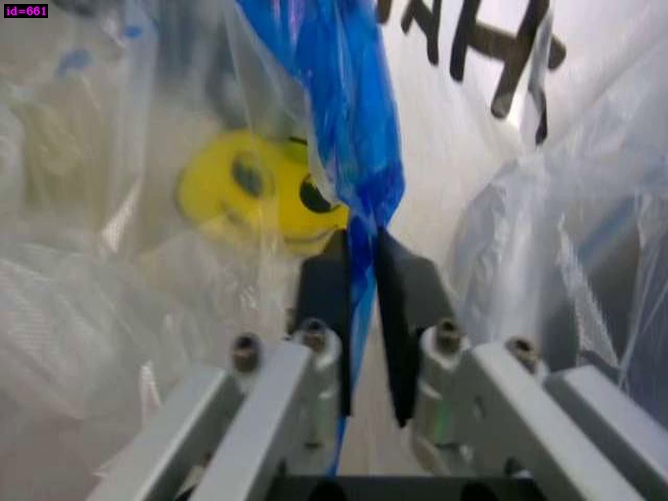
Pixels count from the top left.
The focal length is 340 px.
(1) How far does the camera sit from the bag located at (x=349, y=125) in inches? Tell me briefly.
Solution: Looks like 5 inches.
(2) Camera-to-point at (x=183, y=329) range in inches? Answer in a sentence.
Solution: It's roughly 9 inches from the lens.
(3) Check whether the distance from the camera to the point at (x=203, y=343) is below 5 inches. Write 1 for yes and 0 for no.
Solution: 0
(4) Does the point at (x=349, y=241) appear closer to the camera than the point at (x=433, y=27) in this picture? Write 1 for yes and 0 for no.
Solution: 1
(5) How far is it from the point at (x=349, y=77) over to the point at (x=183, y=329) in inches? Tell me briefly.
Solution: About 6 inches apart.
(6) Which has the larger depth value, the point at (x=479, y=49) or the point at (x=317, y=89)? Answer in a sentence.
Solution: The farther one is the point at (x=479, y=49).
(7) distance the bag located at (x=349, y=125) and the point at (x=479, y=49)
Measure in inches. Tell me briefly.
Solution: Around 8 inches.
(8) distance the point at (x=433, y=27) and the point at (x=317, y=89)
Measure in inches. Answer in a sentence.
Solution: The distance is about 6 inches.
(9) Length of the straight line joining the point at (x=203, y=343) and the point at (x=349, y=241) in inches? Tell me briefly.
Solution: Roughly 5 inches.
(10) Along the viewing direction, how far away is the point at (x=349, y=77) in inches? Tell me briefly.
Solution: 5 inches.
